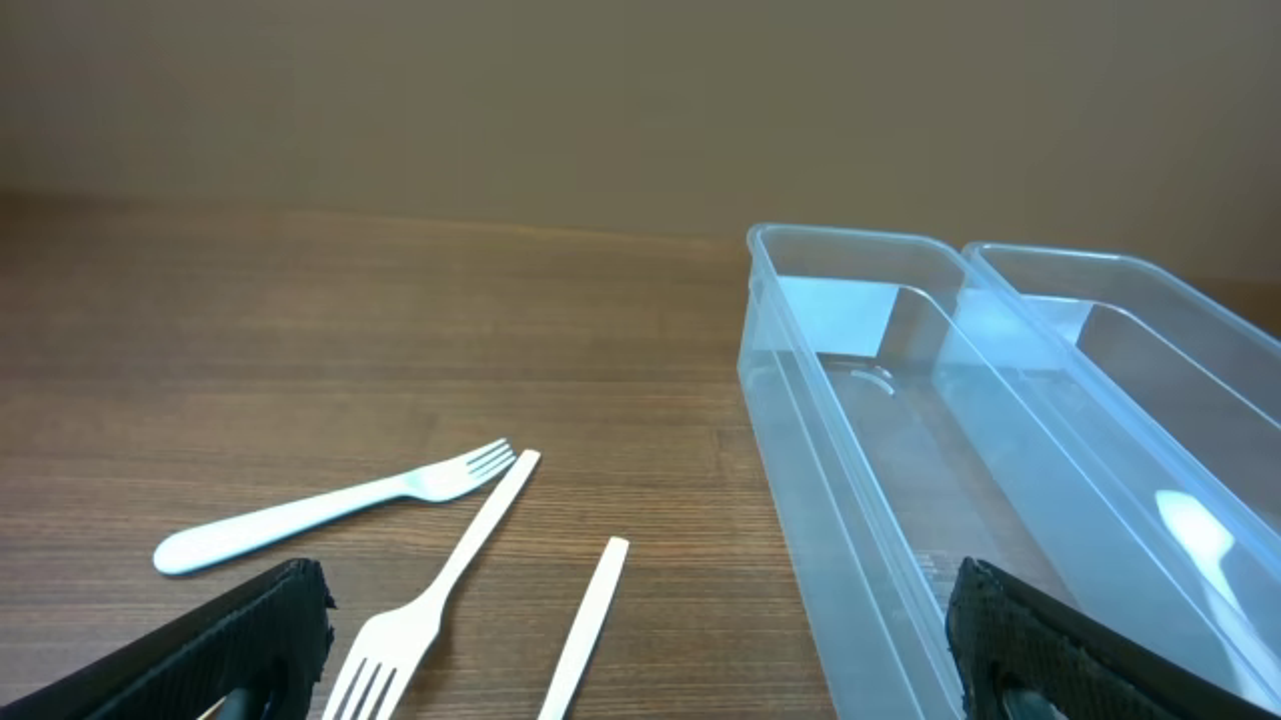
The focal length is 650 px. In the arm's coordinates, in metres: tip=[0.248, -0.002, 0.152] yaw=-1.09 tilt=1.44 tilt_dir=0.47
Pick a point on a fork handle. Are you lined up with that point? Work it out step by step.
Fork handle: pixel (211, 543)
Spot straight below the gripper: below the picture
Gap right in the picture ≈ -0.173 m
Gap up in the picture ≈ 0.129 m
Picture right, in the arm's axes = (cos(yaw), sin(yaw)) = (cos(-1.09), sin(-1.09)) = (0.462, -0.887)
Picture up, in the arm's axes = (-sin(yaw), cos(yaw)) = (0.887, 0.462)
Move = gap right × picture right + gap up × picture up = -0.173 × (0.462, -0.887) + 0.129 × (0.887, 0.462) = (0.034, 0.213) m
New position = tip + move = (0.248, -0.002) + (0.034, 0.213) = (0.282, 0.211) m
Length of the move = √(0.034² + 0.213²) = 0.216 m
Lined up (within 0.02 m)? 0.216 ≥ 0.02, so no
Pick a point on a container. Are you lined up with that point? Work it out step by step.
Container: pixel (901, 361)
Spot straight below the gripper: below the picture
Gap right in the picture ≈ 0.196 m
Gap up in the picture ≈ 0.315 m
Picture right, in the arm's axes = (cos(yaw), sin(yaw)) = (cos(-1.09), sin(-1.09)) = (0.462, -0.887)
Picture up, in the arm's axes = (-sin(yaw), cos(yaw)) = (0.887, 0.462)
Move = gap right × picture right + gap up × picture up = 0.196 × (0.462, -0.887) + 0.315 × (0.887, 0.462) = (0.370, -0.028) m
New position = tip + move = (0.248, -0.002) + (0.370, -0.028) = (0.618, -0.030) m
Length of the move = √(0.370² + (-0.028)²) = 0.371 m
Lined up (within 0.02 m)? 0.371 ≥ 0.02, so no
